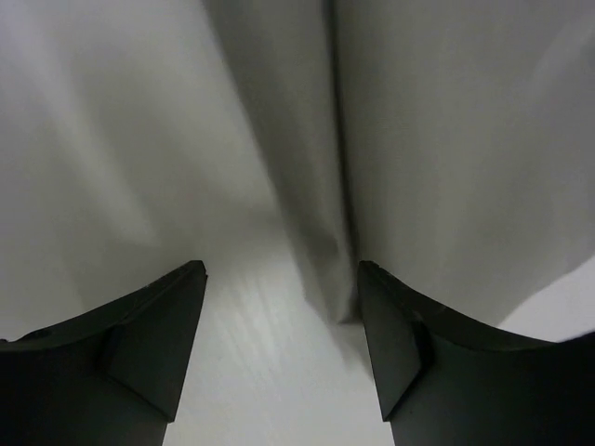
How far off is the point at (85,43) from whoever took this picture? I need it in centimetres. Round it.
12 cm
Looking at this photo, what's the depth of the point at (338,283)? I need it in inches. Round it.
8 in
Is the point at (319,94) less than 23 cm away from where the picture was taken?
Yes
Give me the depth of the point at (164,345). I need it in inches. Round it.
4 in
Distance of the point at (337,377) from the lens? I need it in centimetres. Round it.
21 cm
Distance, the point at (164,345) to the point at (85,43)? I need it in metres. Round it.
0.10 m
